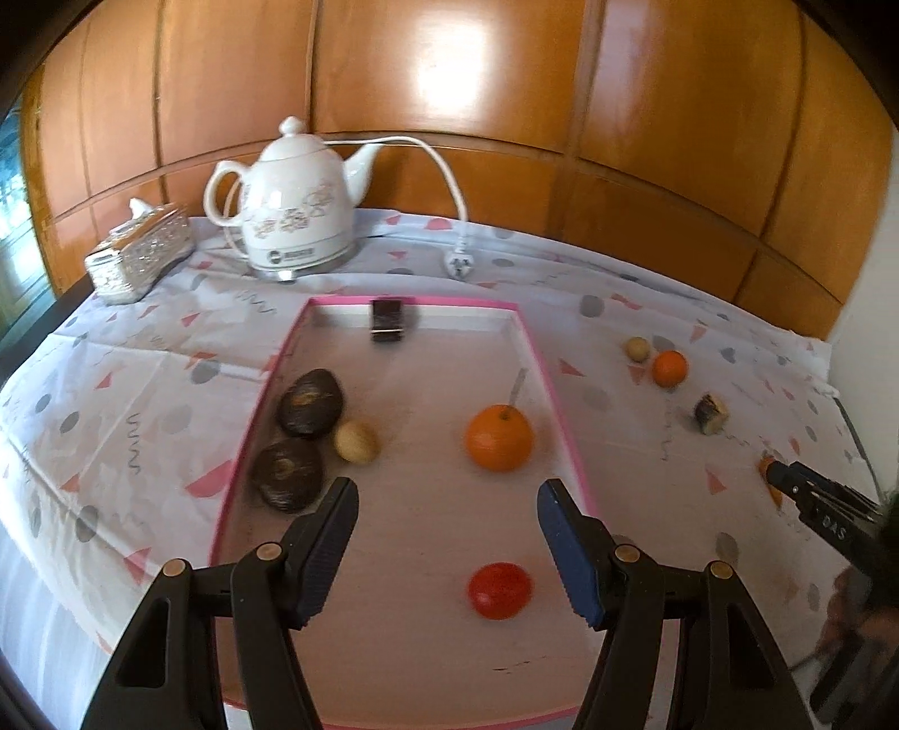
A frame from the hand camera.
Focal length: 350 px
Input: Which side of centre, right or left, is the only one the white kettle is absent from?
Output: right
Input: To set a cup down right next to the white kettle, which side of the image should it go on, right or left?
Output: left
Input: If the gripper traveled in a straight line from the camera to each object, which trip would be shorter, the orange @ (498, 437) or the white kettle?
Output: the orange
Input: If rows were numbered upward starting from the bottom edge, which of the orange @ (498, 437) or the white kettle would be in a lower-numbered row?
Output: the orange
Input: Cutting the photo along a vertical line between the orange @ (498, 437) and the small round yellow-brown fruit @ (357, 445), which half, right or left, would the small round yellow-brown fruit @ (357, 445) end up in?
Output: left
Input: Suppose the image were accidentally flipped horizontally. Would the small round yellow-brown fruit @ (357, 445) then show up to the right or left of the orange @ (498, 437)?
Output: right
